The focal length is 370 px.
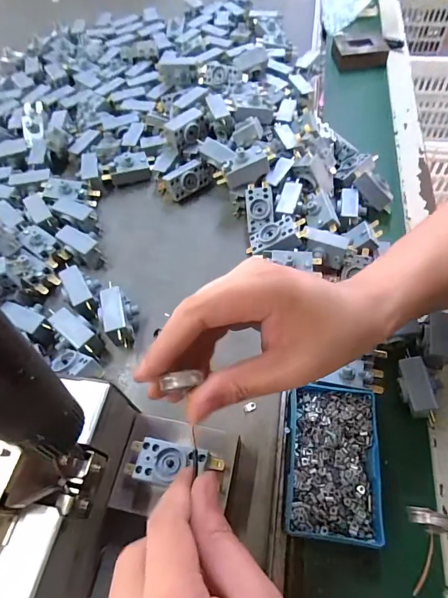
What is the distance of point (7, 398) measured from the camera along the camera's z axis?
0.498ft

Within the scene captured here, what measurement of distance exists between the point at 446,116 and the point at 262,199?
34.88 inches

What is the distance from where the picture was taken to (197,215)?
1.403 ft

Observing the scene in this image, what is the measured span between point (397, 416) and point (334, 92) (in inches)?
21.84

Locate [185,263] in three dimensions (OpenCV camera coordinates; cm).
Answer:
(-4.0, -3.6, 39.6)

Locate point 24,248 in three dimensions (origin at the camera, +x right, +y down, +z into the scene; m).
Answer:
(-0.204, -0.050, 0.389)

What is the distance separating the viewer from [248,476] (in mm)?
277

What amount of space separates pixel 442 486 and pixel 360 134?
0.601 metres

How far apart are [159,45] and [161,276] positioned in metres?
0.420

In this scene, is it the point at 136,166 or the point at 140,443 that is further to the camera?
the point at 136,166

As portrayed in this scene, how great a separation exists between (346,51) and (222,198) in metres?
0.399

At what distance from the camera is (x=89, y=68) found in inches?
22.43

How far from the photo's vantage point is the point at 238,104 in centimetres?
44.4

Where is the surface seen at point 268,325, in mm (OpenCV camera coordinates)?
(23, 14, 189)

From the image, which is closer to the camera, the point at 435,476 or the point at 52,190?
the point at 435,476

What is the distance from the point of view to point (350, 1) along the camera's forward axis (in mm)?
717

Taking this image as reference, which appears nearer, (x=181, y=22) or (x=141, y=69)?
(x=141, y=69)

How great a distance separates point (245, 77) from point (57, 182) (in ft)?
0.908

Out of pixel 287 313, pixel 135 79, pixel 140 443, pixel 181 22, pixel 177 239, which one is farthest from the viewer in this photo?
pixel 181 22

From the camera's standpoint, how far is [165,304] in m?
0.373

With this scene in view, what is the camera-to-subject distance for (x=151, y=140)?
46.5 cm

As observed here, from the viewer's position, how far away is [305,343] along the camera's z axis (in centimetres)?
18.8

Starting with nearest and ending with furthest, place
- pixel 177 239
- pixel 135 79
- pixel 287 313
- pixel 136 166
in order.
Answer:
pixel 287 313, pixel 177 239, pixel 136 166, pixel 135 79
